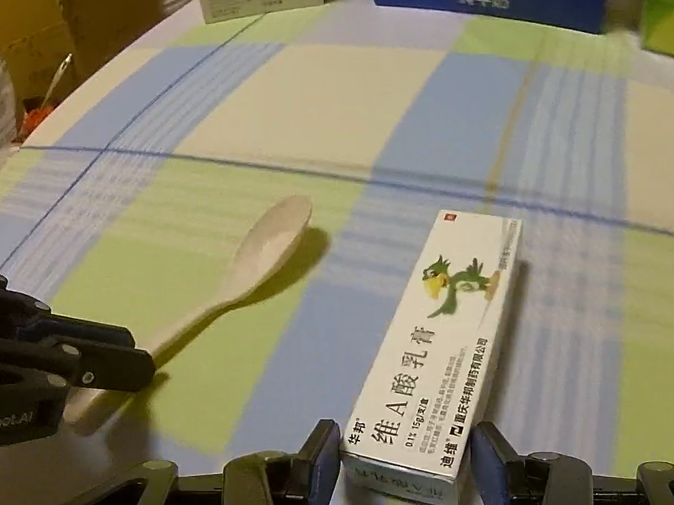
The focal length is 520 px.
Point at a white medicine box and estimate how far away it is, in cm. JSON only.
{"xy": [442, 343], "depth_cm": 16.1}
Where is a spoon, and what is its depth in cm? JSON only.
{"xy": [251, 274], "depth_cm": 24.4}
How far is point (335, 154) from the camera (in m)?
0.308
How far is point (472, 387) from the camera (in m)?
0.150
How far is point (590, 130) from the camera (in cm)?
31.2
